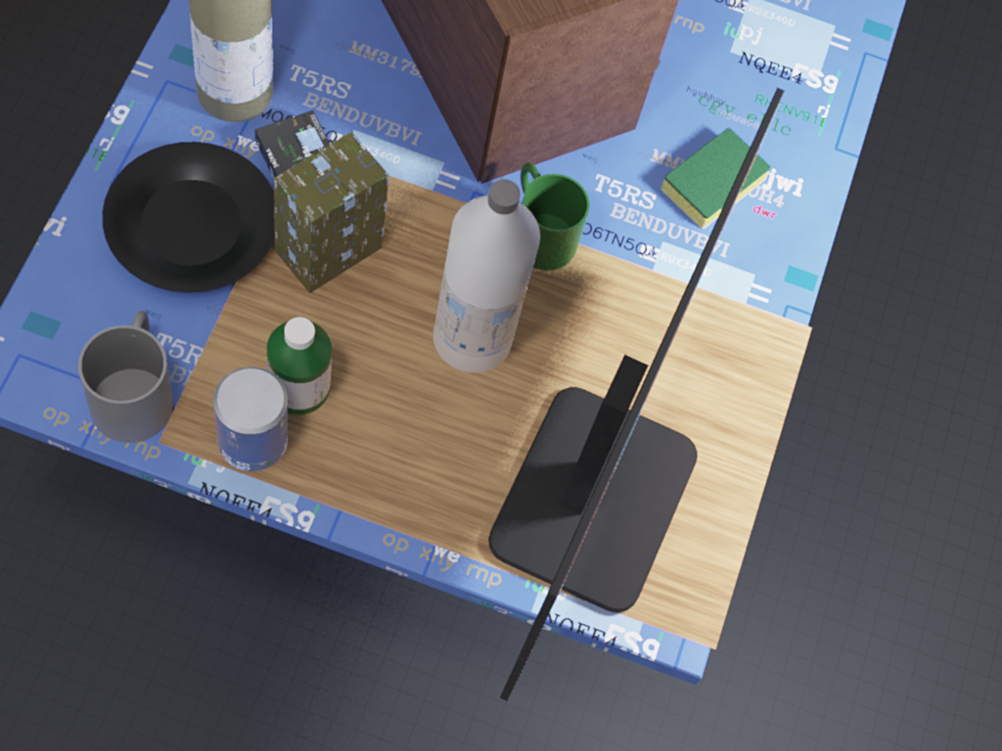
1. Give the depth of the point at (216, 98) relative to the camera. (in meters) Just the number.
1.91
2. Where along the depth axis is the bottle at (301, 363), counting from the camera in meters? Just the number.
1.72
3. Can you tell how far the plate at (189, 217) is from the camera in meters? Just the number.
1.89
4. At what distance from the camera does the mug at (556, 212) appear in meters? Just the number.
1.94
5. which is deeper the point at (577, 189) or the point at (284, 592)
point at (284, 592)
6. Would the point at (904, 132) be farther from the viewpoint than the point at (463, 153)? (Y/N)
Y
7. How far away from the viewer does the point at (72, 194) sit in meters? Just the number.
1.89
8. Say the depth of the point at (123, 707). (in meters) Just the number.
2.41
